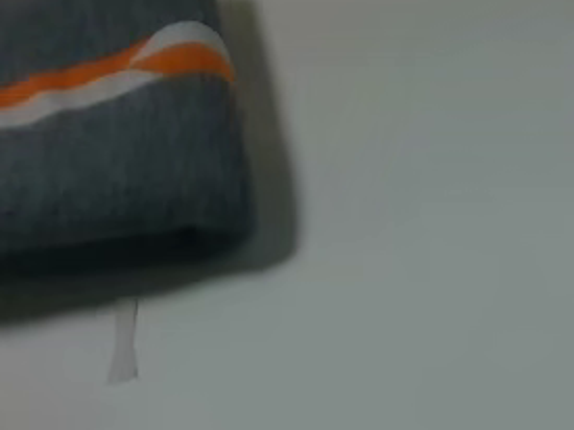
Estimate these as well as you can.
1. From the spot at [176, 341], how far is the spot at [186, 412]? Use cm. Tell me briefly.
The Euclidean distance from the spot at [176, 341] to the spot at [186, 412] measures 3.5 cm.
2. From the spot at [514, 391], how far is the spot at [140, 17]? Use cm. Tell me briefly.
The Euclidean distance from the spot at [514, 391] to the spot at [140, 17] measures 23.6 cm.
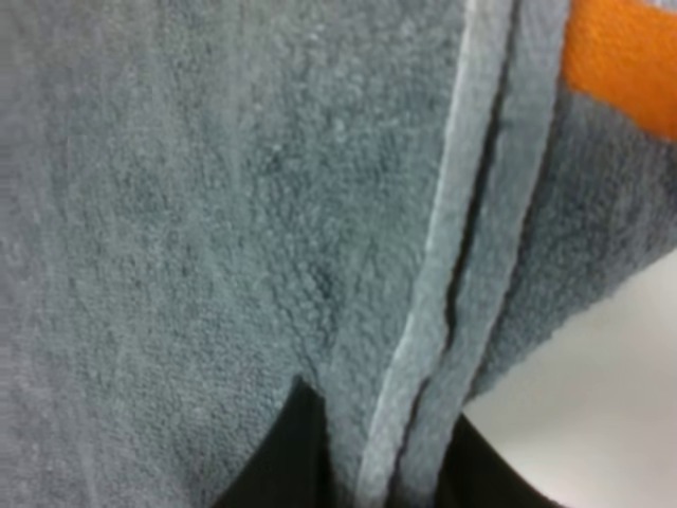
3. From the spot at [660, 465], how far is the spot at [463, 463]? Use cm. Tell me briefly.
The Euclidean distance from the spot at [660, 465] to the spot at [463, 463] measures 20.5 cm.
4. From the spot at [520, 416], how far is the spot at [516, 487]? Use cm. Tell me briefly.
The Euclidean distance from the spot at [520, 416] to the spot at [516, 487] measures 16.7 cm.
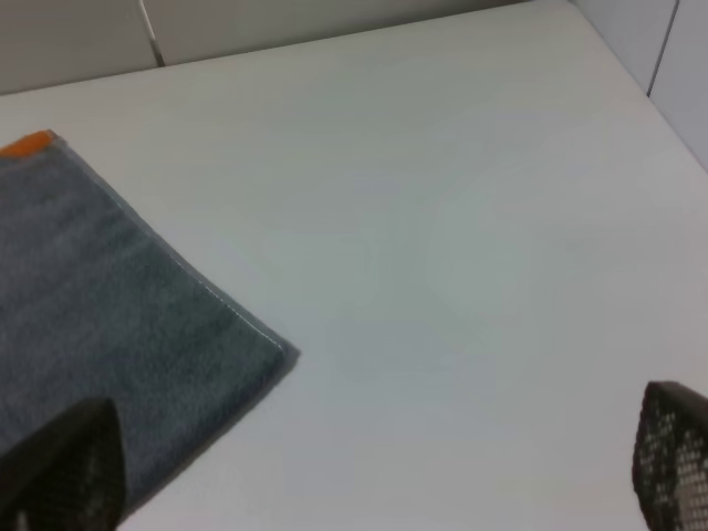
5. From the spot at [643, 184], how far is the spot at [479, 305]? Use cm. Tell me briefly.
The Euclidean distance from the spot at [643, 184] to the spot at [479, 305] measures 16.5 cm.
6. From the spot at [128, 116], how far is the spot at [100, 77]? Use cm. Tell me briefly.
The Euclidean distance from the spot at [128, 116] to the spot at [100, 77] measures 8.6 cm.
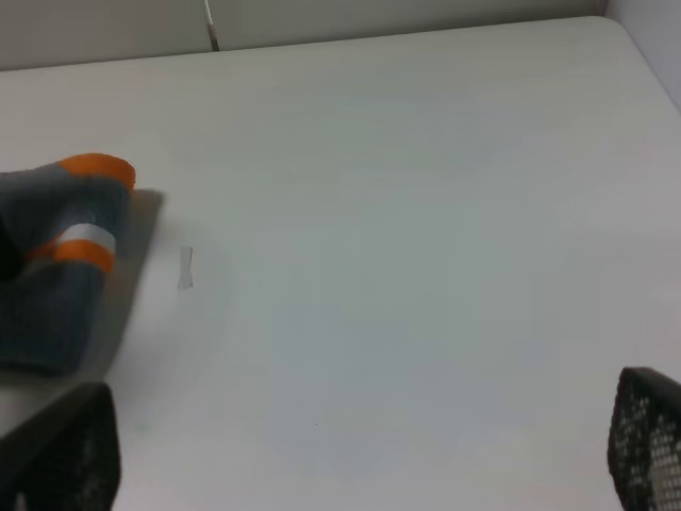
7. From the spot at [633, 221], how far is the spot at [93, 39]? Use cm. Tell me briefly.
The Euclidean distance from the spot at [633, 221] to the spot at [93, 39] measures 53.5 cm.
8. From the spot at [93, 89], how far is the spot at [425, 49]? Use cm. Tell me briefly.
The Euclidean distance from the spot at [93, 89] to the spot at [425, 49] measures 32.9 cm.
